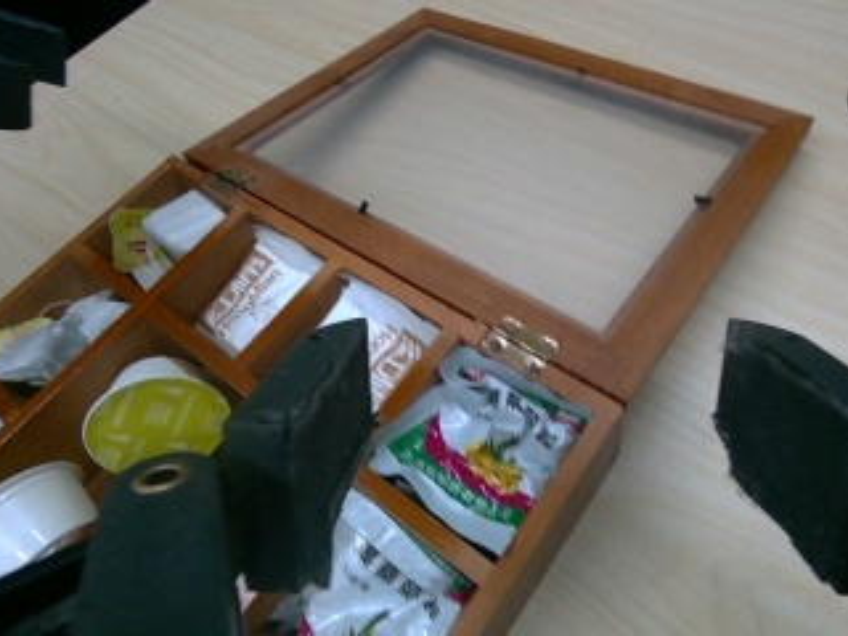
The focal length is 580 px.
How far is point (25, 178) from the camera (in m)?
0.39
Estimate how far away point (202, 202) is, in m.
0.28
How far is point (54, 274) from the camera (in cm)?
26.6
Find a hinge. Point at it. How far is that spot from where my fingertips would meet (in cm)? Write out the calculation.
Where the fingertips would meet: pixel (540, 351), depth ≈ 11.2 cm
Hinge: pixel (520, 345), depth ≈ 20.4 cm
Ahead = object depth − fingertip depth = 20.4 − 11.2 = 9.2 cm
Right of the fingertips ≈ 0.0 cm
Down from the fingertips ≈ 0.4 cm
Distance = √(ahead² + right² + down²) = √(9.2² + 0.0² + 0.4²) = 9.2 cm
